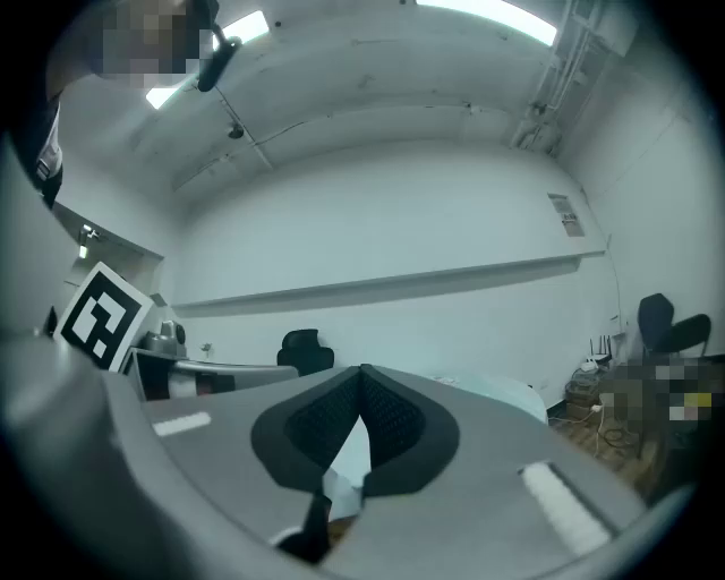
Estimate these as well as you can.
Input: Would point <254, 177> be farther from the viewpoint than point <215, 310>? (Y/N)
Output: Y
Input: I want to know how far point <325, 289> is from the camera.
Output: It's 1.45m away.
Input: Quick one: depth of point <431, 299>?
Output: Roughly 1.32m.
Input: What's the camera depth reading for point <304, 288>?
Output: 1.34m, roughly.
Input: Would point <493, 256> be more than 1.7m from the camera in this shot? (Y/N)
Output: N
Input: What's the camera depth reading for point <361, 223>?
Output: Its depth is about 1.39m.
